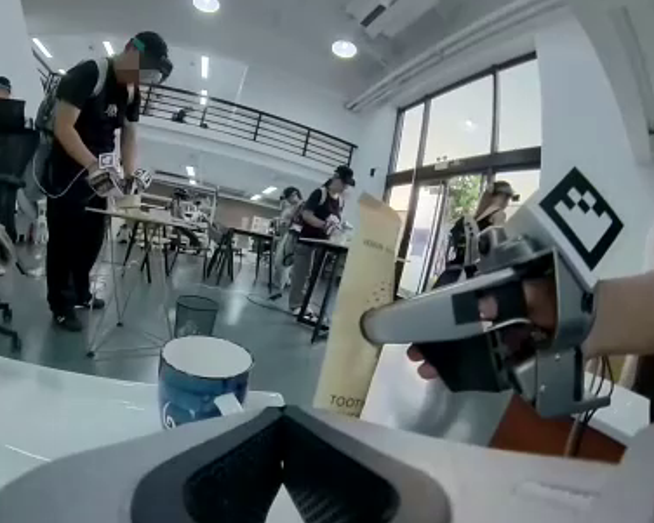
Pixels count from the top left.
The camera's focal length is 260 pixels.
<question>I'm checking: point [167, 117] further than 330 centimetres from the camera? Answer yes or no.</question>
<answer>yes</answer>
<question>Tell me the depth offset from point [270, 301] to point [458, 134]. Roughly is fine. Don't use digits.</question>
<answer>one hundred sixty centimetres</answer>
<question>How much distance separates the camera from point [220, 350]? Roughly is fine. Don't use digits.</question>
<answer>twenty centimetres</answer>
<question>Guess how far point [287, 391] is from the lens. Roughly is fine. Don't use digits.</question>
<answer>one hundred fifteen centimetres</answer>
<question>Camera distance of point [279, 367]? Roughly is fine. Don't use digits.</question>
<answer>one hundred thirty-seven centimetres</answer>
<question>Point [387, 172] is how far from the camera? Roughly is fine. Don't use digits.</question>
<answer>five hundred seventy-two centimetres</answer>
